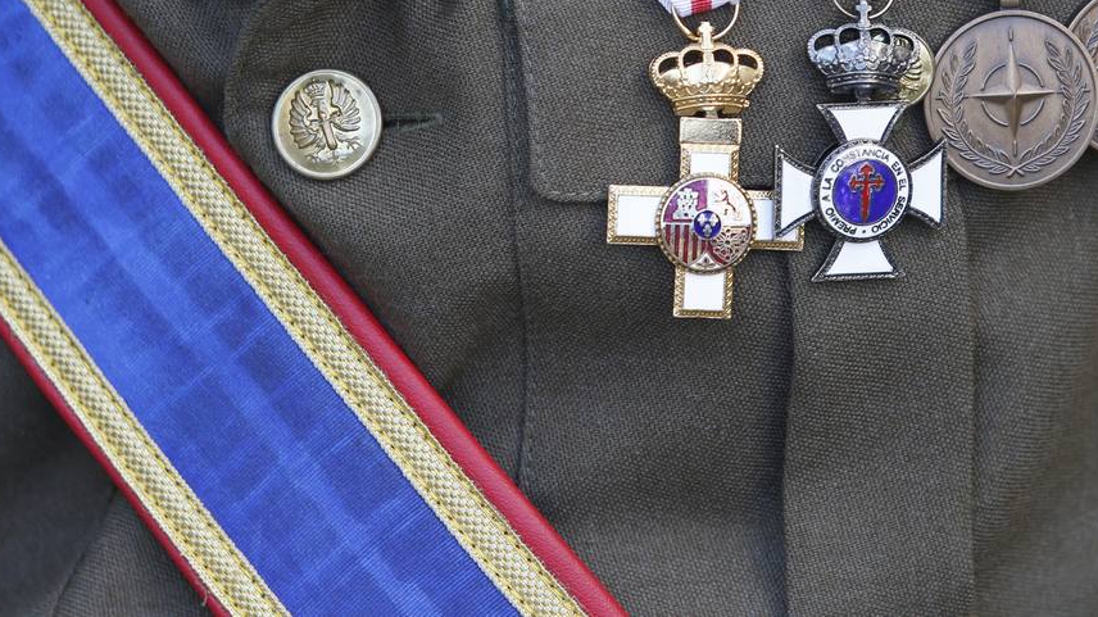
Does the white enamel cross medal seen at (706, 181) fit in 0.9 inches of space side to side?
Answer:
no
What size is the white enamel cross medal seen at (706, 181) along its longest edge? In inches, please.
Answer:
Approximately 2.4 inches.
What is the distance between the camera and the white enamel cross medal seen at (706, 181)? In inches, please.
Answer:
Somewhere near 21.8 inches.
